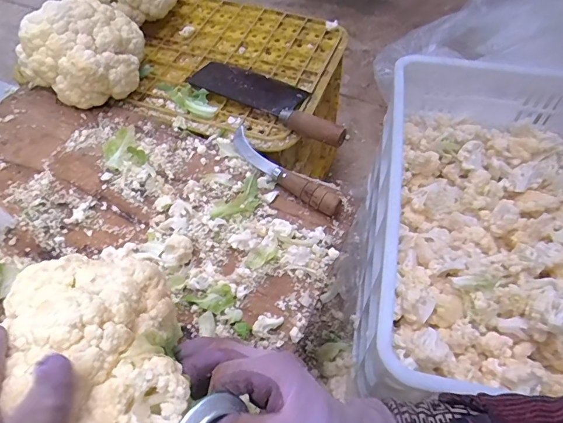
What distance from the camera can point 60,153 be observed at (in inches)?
22.07

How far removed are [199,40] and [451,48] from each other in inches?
25.65

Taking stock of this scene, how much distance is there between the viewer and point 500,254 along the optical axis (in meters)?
0.619

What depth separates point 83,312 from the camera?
0.235 meters

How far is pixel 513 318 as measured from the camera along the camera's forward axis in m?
0.538

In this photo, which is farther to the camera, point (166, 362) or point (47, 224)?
point (47, 224)

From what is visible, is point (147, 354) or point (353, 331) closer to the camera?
point (147, 354)

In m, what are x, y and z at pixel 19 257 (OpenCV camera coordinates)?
(-0.301, 0.053, 0.465)

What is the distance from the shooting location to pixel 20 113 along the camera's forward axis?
1.992 feet

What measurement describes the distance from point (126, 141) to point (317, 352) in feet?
1.484

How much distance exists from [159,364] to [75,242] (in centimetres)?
29.4

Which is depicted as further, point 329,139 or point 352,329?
point 352,329

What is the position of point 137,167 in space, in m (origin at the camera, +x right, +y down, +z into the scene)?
(-0.190, -0.058, 0.533)

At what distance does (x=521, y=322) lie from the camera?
1.730ft

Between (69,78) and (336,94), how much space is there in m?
0.467

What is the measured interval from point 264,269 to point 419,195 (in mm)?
341

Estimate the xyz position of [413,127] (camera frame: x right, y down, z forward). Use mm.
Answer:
(238, -152, 731)

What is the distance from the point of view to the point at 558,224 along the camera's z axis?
25.64 inches

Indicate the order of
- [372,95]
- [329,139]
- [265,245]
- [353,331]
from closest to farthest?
[265,245] < [329,139] < [353,331] < [372,95]

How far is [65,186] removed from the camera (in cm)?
52.7

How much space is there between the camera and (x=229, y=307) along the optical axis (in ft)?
1.427

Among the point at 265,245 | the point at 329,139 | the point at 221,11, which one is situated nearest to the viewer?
the point at 265,245

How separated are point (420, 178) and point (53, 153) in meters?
0.578
